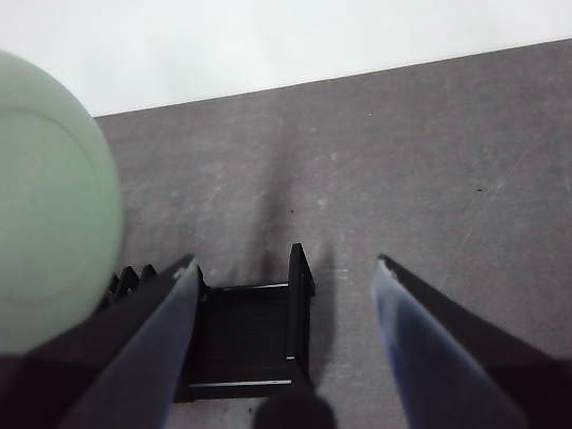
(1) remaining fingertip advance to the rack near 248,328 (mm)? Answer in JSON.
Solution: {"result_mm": 288}
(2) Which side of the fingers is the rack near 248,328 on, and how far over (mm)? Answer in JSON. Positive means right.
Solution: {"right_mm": -39}
